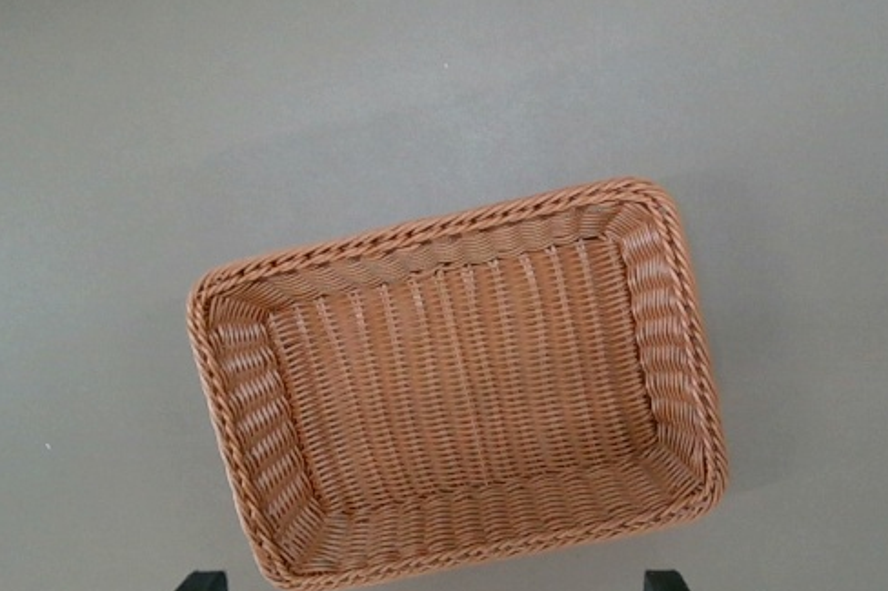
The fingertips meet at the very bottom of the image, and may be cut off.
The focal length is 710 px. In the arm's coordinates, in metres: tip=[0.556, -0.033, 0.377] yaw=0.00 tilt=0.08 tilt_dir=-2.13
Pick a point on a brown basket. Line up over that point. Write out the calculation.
Brown basket: at (479, 384)
Spot straight below the gripper: (488, 327)
Gap right in the image: about -0.008 m
Gap up in the image: about -0.043 m
Image right, in the arm's axes = (cos(yaw), sin(yaw)) = (cos(0.00), sin(0.00)) = (1.000, 0.000)
Image up, in the arm's axes = (-sin(yaw), cos(yaw)) = (0.000, 1.000)
Move = gap right * image right + gap up * image up = -0.008 * (1.000, 0.000) + (-0.043) * (0.000, 1.000) = (-0.008, -0.043) m
Goal = tip + move = (0.556, -0.033) + (-0.008, -0.043) = (0.548, -0.076) m
Distance to move = sqrt((-0.008)^2 + (-0.043)^2) = 0.044 m
Lined up before the move (within 0.02 m)? 0.044 >= 0.02, so no
